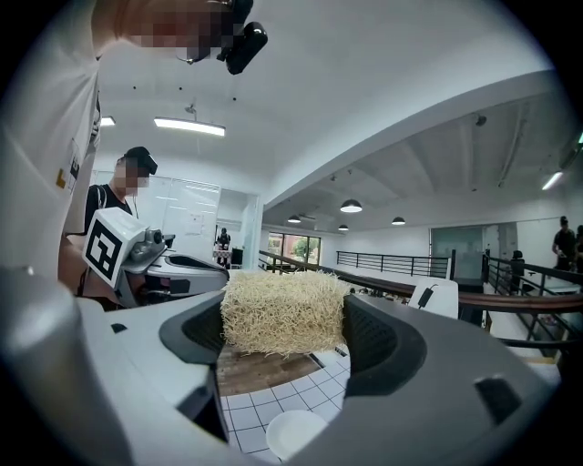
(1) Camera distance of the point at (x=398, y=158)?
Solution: 8.6ft.
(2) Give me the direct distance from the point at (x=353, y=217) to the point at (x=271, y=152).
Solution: 15.5ft.
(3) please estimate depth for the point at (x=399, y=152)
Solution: 7.9ft.
